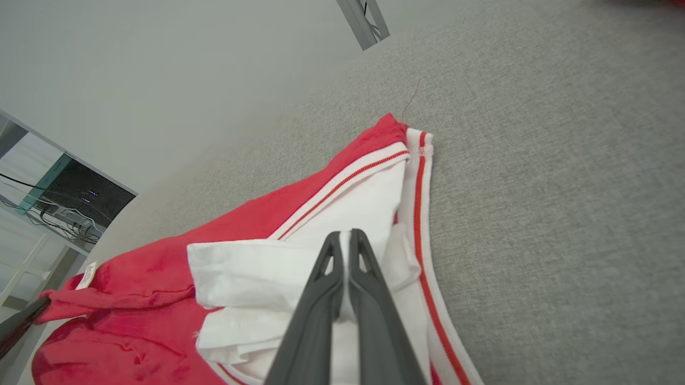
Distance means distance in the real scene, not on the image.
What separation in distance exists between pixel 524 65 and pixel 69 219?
1.981 m

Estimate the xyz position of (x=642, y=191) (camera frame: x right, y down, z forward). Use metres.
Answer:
(0.119, -0.001, 0.104)

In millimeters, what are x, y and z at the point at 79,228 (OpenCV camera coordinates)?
(-1443, 195, 1444)

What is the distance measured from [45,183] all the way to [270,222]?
1.747 meters

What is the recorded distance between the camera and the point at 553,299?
0.328 ft

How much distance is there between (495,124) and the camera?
16.0cm

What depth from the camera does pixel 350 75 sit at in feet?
1.032

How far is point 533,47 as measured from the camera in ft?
0.602

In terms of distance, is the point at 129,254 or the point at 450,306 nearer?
the point at 450,306

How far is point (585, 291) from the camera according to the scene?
0.096 meters

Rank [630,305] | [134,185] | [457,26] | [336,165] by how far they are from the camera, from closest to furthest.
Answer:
[630,305], [336,165], [457,26], [134,185]

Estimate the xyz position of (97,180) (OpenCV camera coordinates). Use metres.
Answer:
(-1.295, -0.062, 1.418)

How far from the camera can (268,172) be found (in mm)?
267

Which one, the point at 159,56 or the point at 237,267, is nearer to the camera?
the point at 237,267

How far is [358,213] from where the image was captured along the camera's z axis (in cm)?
14.1

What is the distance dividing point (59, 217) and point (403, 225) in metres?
1.963

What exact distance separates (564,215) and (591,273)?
26 millimetres

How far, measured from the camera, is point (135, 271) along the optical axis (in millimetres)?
248

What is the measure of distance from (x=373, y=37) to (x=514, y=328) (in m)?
0.656

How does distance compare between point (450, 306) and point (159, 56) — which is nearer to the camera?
point (450, 306)

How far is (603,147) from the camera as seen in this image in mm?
121

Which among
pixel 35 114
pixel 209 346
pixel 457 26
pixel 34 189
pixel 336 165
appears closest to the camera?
pixel 209 346

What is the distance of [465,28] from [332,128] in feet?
0.477
